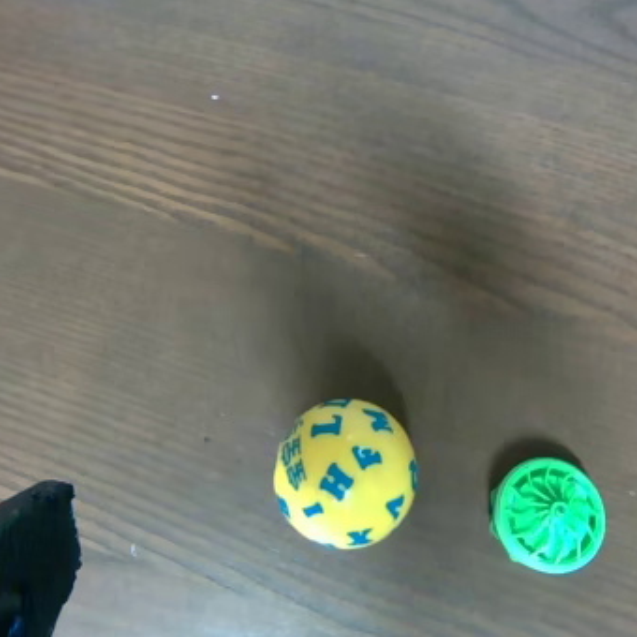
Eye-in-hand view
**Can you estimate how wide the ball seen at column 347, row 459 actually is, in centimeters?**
6.2

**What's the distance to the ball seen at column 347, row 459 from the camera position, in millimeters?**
252

